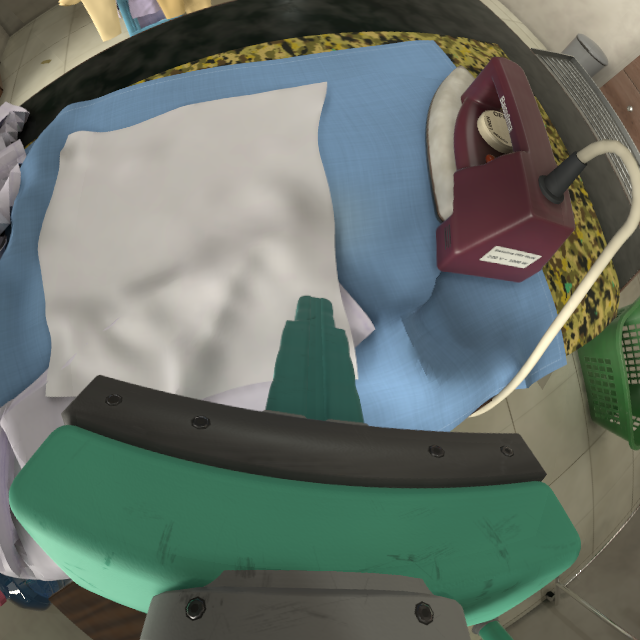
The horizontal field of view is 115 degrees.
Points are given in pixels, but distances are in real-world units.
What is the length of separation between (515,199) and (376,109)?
185 millimetres

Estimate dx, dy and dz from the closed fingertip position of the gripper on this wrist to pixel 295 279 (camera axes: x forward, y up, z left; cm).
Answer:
(3.9, 2.8, 1.4)

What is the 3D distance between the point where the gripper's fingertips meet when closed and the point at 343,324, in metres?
0.039

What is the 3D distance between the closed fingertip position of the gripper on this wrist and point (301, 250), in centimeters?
6.5

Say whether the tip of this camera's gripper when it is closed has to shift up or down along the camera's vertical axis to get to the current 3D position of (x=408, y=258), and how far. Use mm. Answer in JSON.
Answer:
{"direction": "up", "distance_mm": 49}

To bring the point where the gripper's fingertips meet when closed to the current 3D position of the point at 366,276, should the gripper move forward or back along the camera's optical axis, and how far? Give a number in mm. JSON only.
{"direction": "forward", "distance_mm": 53}

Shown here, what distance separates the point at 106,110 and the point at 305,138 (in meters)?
0.240

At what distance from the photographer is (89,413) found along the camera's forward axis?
0.060 metres

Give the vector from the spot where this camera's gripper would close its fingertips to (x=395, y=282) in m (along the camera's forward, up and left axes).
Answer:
(0.054, 0.028, -0.068)

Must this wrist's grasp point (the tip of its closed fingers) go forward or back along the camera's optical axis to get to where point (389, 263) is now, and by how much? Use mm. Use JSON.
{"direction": "forward", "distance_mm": 56}

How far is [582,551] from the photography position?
3.155 feet

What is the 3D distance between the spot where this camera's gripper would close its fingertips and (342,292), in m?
0.051

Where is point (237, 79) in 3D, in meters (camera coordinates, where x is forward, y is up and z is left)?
(0.267, 0.258, 0.089)

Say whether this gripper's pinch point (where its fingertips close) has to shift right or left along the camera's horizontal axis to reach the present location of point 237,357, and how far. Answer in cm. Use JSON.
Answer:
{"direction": "left", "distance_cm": 5.9}

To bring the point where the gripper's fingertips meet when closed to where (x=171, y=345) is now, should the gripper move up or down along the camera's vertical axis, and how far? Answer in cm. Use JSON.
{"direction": "down", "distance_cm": 2.4}

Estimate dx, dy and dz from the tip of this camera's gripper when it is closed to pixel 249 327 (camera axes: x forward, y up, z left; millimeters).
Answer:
(36, -10, 50)

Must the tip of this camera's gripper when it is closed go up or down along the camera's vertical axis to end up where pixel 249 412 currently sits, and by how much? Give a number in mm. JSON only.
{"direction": "down", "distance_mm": 27}

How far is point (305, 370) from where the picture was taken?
0.119 metres

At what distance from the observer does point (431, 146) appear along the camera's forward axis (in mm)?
266

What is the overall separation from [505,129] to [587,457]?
1.529 m
